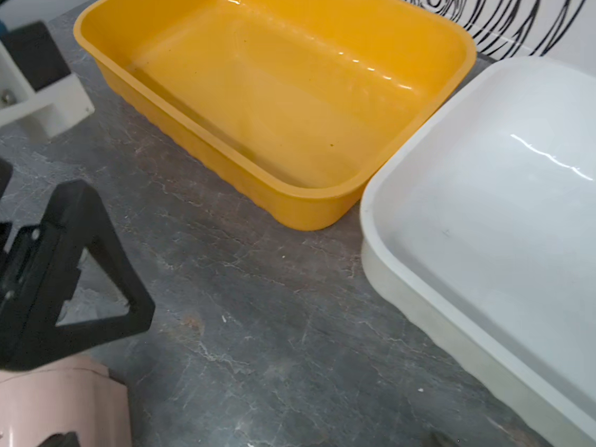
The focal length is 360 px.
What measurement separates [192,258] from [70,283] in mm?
181

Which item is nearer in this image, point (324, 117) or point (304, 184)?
point (304, 184)

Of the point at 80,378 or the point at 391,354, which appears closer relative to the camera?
the point at 80,378

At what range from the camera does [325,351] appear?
267 mm

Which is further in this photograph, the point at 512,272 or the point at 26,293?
the point at 512,272

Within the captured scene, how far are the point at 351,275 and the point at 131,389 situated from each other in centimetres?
19.1

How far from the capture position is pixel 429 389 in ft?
0.849

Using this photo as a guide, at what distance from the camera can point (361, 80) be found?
0.423m

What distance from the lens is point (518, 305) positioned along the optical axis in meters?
0.294

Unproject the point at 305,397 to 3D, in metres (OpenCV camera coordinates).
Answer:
(0.004, 0.116, 0.249)

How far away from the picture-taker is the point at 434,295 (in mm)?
218

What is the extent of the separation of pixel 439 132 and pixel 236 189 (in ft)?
0.570

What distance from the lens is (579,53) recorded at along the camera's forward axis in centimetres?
44.4

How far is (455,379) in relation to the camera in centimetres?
26.4

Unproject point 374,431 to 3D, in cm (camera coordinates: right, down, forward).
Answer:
(5.0, 13.2, 24.1)

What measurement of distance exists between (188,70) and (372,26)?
0.212m

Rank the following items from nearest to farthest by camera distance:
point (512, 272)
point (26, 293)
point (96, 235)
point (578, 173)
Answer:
point (26, 293), point (96, 235), point (512, 272), point (578, 173)

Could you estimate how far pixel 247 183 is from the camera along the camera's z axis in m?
0.291

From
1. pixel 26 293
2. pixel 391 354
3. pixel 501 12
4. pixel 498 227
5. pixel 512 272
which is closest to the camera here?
pixel 26 293

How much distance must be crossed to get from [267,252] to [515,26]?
0.396 meters

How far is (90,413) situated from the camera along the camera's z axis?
186 mm

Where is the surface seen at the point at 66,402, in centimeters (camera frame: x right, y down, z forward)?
(-12.8, 9.2, 17.4)
